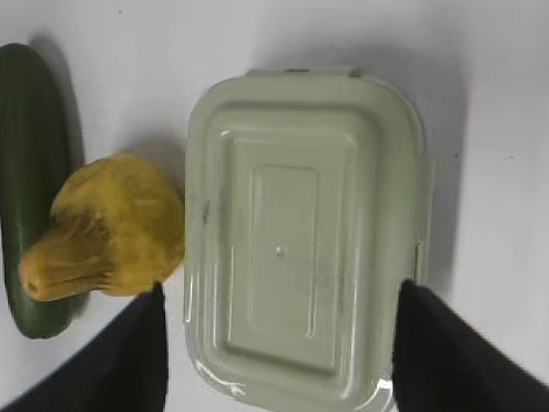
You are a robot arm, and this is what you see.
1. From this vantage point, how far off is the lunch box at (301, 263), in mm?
224 mm
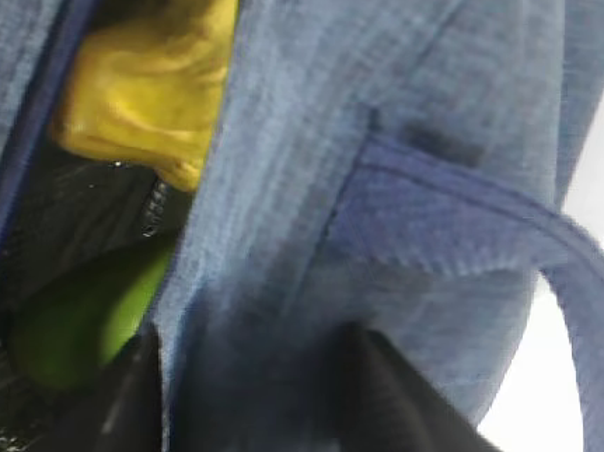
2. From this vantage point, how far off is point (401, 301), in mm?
117 mm
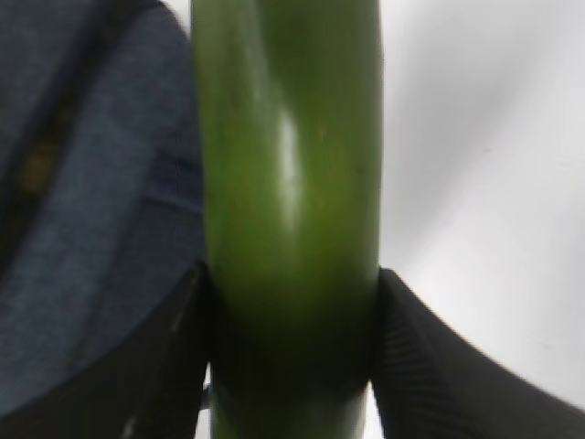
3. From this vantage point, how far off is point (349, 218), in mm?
91 mm
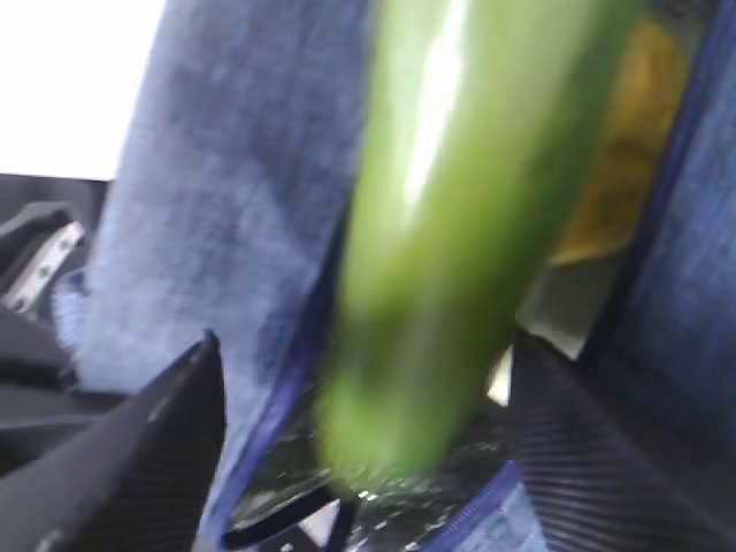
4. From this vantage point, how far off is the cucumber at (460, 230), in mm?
97 mm
